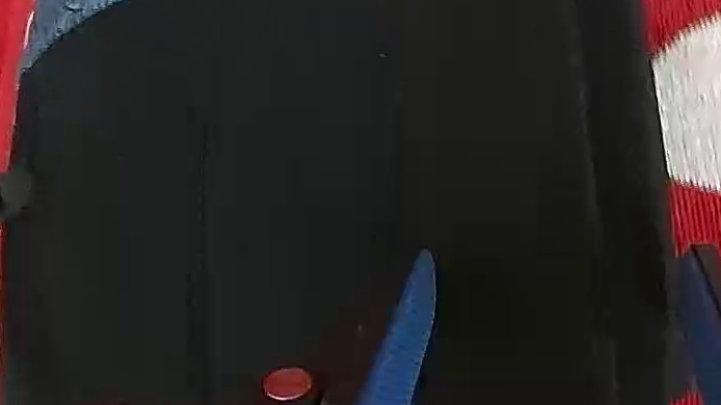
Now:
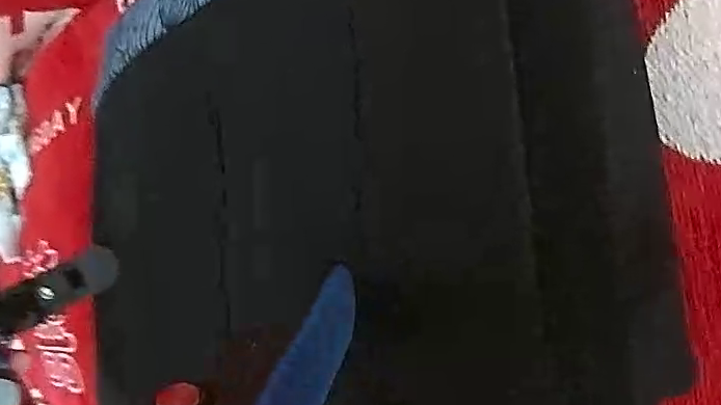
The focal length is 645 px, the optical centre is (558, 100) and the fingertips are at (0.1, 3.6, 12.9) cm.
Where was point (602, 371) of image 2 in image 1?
[637, 370]
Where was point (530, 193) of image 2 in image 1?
[596, 199]
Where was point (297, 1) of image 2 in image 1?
out of view
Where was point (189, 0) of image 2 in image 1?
out of view
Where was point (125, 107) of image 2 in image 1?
[70, 67]
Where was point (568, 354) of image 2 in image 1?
[616, 352]
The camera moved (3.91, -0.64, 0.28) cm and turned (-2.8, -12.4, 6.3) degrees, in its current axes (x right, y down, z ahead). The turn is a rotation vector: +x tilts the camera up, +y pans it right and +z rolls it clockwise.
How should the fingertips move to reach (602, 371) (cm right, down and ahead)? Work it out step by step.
Match in image 1: (637, 370)
Lens distortion: significant, but it mostly cancels in the depth
With the camera's turn undone = (637, 370) rotated by (2.8, 12.4, -6.3) degrees = (811, 329)
Shift in x = 811 - 602 = 209 px
Pixels from centre = 811 - 558 = 253 px
Depth = (focal length * move right - pixels from centre * move ahead) / shift = (645 * 3.91 - 253 * 0.28) / 209 = (2521.95 - 70.84) / 209 = 2451.11 / 209 = 11.7 cm
Right of the camera: about 0.9 cm
Down from the camera: about 5.2 cm
Offset = (right, down, depth) - fingertips = (0.9, 5.2, 11.7) - (0.1, 3.6, 12.9) = (0.8, 1.6, -1.2) cm
Between the fingers? maybe
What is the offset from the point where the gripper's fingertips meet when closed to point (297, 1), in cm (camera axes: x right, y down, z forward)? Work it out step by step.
Match in image 1: out of view, so can't triangulate
Depth: about 16.4 cm
Right of the camera: about -7.1 cm
Down from the camera: about -2.7 cm
Offset = (right, down, depth) - fingertips = (-7.1, -2.7, 16.4) - (0.1, 3.6, 12.9) = (-7.2, -6.3, 3.5) cm
Between the fingers? no
